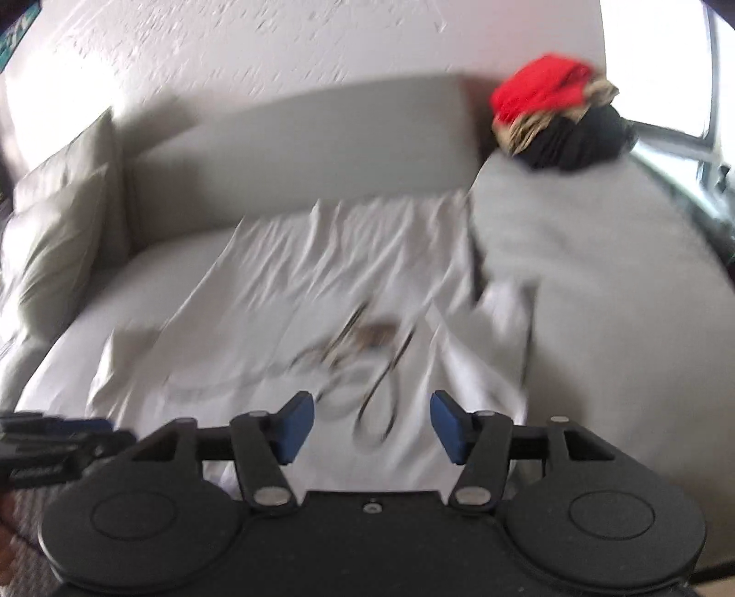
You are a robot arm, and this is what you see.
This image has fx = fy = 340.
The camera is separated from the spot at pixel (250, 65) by 61 cm.
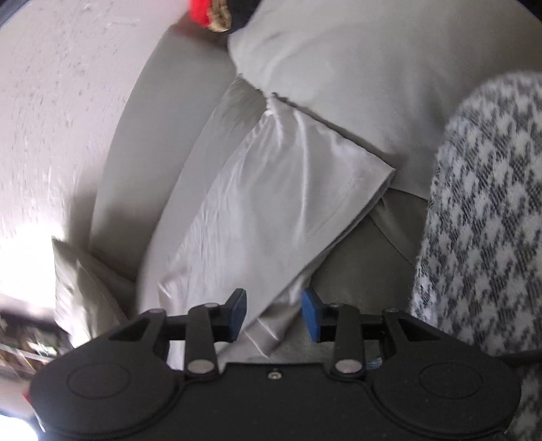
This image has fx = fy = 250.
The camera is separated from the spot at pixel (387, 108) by 15 cm.
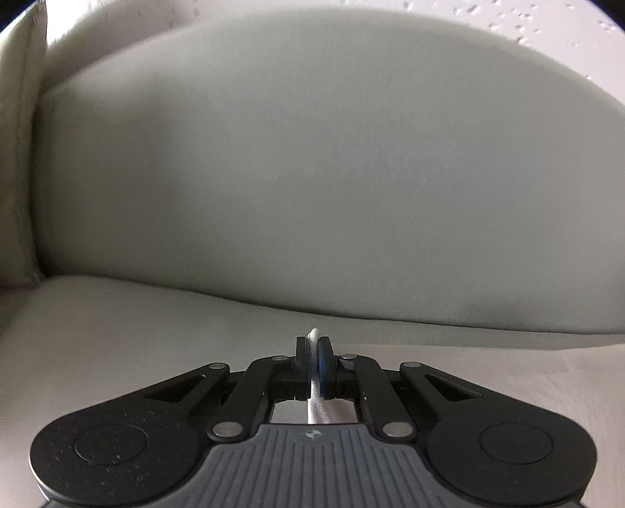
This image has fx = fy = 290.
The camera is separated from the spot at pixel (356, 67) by 20 cm.
